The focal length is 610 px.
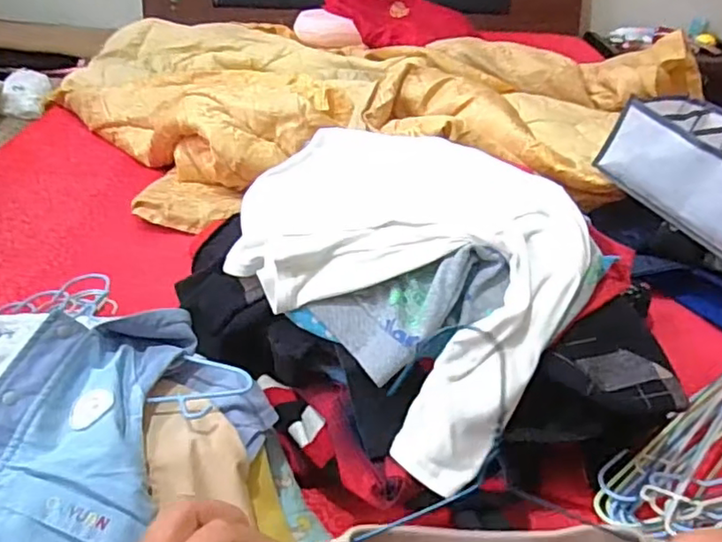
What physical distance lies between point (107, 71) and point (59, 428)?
1.304 m

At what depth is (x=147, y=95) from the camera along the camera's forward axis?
133.3cm

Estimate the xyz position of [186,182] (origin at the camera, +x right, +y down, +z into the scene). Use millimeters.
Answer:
(-313, -159, 1096)

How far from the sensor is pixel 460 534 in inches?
12.91

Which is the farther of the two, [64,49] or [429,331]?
[64,49]

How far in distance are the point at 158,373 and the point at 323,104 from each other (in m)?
0.737

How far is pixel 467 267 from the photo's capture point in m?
0.562

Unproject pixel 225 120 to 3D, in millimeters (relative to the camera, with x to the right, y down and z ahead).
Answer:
(-229, -255, 1031)

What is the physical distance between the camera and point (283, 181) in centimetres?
68.9

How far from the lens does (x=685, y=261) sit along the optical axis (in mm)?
838

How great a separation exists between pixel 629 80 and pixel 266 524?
135.8 centimetres

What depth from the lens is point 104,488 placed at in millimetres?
426

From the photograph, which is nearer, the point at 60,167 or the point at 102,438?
the point at 102,438

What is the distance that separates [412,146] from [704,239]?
0.417m

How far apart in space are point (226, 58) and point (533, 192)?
53.34 inches

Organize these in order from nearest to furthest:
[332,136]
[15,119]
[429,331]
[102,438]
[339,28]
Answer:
[102,438] < [429,331] < [332,136] < [15,119] < [339,28]

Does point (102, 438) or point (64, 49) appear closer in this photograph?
point (102, 438)

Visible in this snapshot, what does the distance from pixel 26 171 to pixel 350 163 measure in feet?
2.720

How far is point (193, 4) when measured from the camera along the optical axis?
227.7cm

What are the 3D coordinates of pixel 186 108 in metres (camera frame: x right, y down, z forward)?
(-0.306, -0.286, 1.071)

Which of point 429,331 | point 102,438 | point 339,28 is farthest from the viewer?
point 339,28

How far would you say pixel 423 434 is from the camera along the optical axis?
511mm

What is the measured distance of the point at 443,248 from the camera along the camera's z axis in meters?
0.571
